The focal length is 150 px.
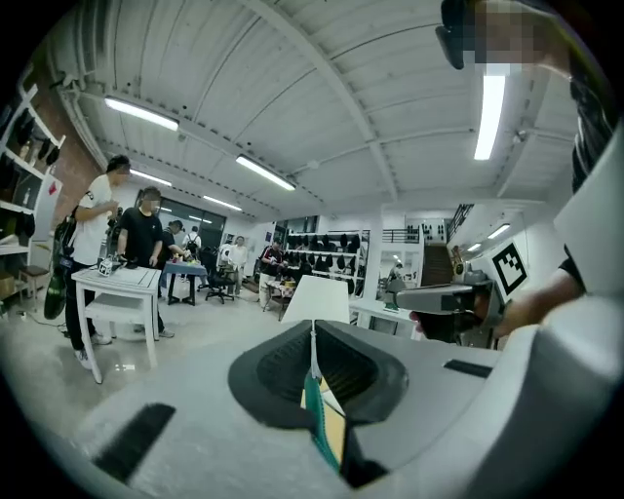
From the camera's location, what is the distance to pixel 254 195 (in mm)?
4198

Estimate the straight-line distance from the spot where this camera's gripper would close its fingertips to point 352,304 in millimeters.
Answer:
1618

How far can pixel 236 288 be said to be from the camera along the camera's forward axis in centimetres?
357.2

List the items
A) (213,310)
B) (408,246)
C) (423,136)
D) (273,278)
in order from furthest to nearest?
(408,246) → (273,278) → (213,310) → (423,136)

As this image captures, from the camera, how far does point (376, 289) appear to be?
281.7 centimetres

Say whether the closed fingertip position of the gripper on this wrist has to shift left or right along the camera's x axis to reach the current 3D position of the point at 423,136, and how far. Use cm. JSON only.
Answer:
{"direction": "right", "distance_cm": 147.6}

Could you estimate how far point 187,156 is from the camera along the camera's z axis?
2.313 metres

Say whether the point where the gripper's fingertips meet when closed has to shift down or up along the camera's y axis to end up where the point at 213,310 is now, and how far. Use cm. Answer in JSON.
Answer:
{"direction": "down", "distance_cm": 111.0}

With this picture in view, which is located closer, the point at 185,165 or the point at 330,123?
the point at 330,123

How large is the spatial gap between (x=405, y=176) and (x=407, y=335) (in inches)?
117.05

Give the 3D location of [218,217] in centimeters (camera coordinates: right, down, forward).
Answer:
(-365.0, -119.9, 516.1)

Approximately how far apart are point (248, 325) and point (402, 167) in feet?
12.140

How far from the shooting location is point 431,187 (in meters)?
2.344

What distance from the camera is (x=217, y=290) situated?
11.036 feet

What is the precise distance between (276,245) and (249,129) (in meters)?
2.327

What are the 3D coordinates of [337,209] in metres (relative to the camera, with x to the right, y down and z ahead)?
(0.680, -1.027, 3.732)

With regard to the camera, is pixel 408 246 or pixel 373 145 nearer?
pixel 373 145

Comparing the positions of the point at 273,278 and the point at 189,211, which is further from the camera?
the point at 189,211

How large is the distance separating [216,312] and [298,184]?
3214 millimetres

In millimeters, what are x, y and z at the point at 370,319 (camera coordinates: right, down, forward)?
(1136, 1367, 2552)

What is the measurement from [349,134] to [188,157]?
332.1 centimetres

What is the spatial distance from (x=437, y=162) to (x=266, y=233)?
5.544 m

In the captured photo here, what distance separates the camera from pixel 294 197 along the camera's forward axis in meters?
3.998

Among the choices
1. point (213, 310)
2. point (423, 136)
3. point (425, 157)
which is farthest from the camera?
point (213, 310)

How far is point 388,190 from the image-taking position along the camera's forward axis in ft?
9.566

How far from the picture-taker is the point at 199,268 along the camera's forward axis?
225.4 cm

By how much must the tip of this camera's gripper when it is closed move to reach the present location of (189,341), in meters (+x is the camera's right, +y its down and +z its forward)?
(-1.450, 1.053, 1.149)
